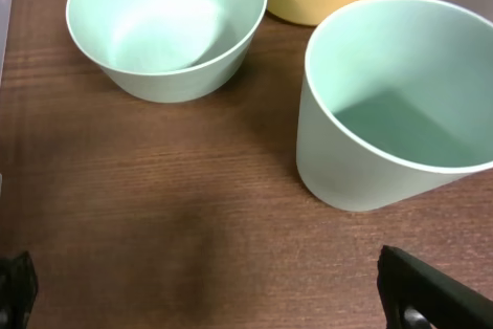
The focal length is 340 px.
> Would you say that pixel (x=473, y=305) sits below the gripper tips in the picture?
Yes.
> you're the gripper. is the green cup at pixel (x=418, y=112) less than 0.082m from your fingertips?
No.
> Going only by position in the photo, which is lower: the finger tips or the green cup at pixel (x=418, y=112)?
The finger tips.
